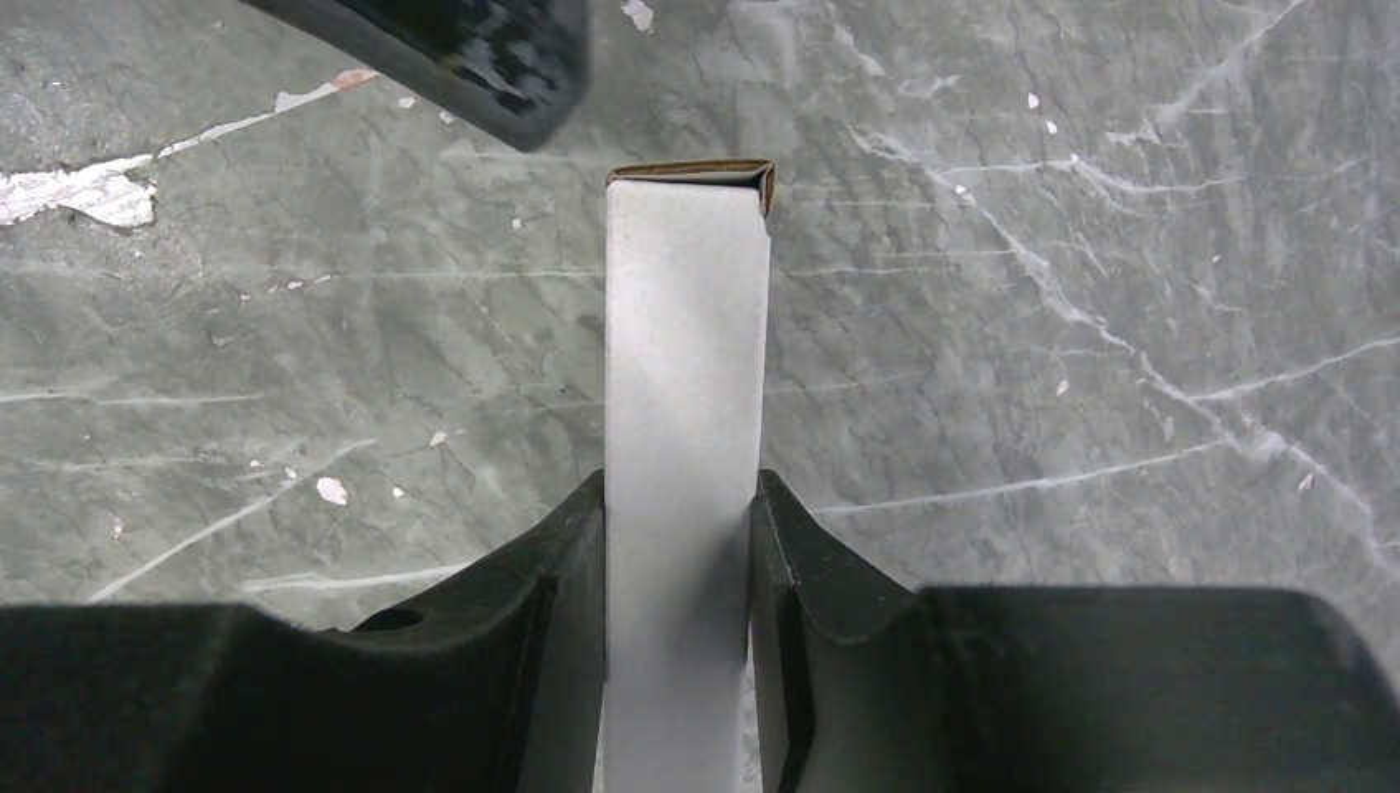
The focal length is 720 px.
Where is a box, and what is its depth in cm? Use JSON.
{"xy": [687, 207], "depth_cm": 11.0}
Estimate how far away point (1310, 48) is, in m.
0.244
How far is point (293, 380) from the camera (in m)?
0.172
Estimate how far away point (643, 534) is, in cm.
12.1
